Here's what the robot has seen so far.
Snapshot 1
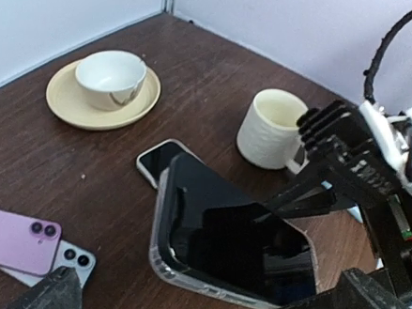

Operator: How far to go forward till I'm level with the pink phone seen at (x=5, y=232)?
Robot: 17.0 centimetres
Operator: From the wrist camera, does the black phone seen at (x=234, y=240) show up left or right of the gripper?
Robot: Right
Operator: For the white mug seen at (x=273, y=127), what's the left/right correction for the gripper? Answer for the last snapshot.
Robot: 8.9 centimetres to the right
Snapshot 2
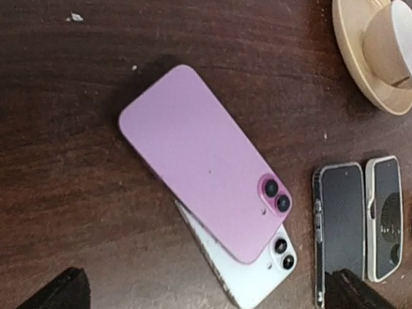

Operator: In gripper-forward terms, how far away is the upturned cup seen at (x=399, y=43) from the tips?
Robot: 24.7 centimetres
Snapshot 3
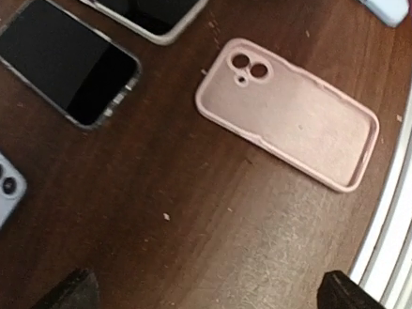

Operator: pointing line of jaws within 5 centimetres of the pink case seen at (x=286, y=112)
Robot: No
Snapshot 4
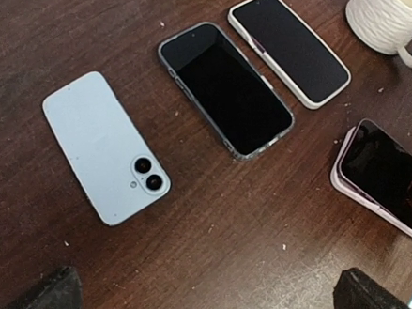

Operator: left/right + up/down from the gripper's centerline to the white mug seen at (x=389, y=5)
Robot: 20.8 centimetres to the right, 8.9 centimetres up
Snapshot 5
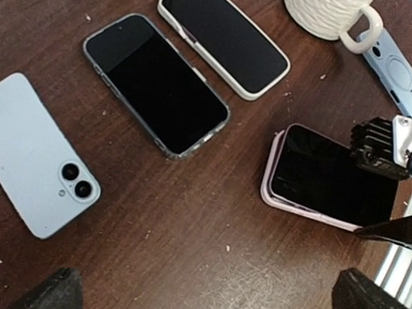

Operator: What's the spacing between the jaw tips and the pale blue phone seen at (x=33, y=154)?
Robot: 20.9 centimetres
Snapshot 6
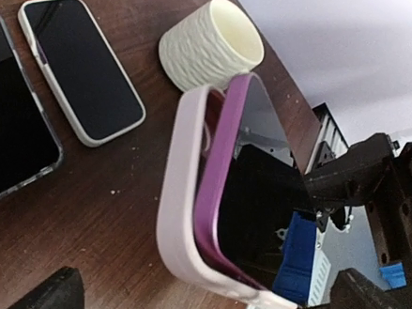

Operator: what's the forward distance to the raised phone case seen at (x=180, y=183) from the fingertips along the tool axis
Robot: 0.8 centimetres
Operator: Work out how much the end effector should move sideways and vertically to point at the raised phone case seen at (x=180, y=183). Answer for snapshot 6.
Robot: 0.8 centimetres to the left, 3.8 centimetres up
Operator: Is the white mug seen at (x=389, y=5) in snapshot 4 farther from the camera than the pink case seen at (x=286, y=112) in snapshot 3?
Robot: Yes
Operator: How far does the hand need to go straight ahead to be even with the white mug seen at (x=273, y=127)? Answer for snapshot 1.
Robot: 33.1 centimetres
